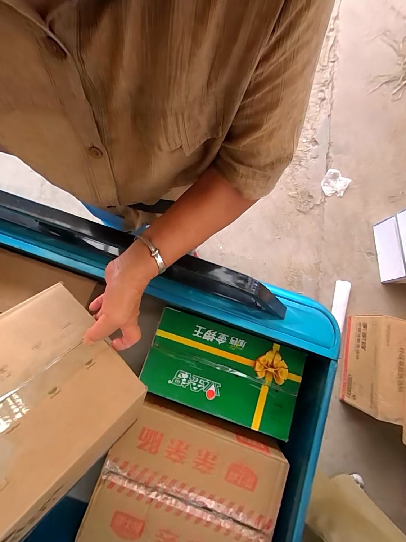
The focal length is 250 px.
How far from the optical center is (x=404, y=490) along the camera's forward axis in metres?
1.179

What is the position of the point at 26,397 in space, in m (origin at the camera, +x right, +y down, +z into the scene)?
(-0.214, 0.153, 0.302)

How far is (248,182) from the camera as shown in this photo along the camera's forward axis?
0.277 metres

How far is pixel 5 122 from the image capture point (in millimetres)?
204

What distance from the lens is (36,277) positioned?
674 millimetres

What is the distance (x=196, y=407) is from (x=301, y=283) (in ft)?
2.692

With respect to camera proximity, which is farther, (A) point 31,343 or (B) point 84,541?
(B) point 84,541

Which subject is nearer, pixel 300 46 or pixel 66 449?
pixel 300 46

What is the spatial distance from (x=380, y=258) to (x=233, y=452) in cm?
120.3

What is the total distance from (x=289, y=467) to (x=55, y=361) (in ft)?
2.039

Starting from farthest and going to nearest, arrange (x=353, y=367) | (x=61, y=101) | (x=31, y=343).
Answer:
(x=353, y=367)
(x=31, y=343)
(x=61, y=101)

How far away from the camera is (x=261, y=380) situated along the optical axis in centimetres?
67.1

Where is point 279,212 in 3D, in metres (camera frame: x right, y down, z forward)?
(0.410, -0.310, 1.331)

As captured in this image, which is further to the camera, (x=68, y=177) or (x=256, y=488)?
(x=256, y=488)

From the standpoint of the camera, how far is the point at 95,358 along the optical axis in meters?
0.344

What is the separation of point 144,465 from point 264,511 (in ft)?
1.016

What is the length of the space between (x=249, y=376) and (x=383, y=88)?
7.037 ft

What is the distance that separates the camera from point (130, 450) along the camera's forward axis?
61.3 cm

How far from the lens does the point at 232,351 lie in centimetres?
68.6

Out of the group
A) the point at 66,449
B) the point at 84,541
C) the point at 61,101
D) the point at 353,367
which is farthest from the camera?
the point at 353,367

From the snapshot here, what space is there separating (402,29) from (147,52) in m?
2.630

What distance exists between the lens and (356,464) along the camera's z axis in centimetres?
120.3

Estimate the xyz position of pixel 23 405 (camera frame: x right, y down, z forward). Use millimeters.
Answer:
(-214, 160, 297)
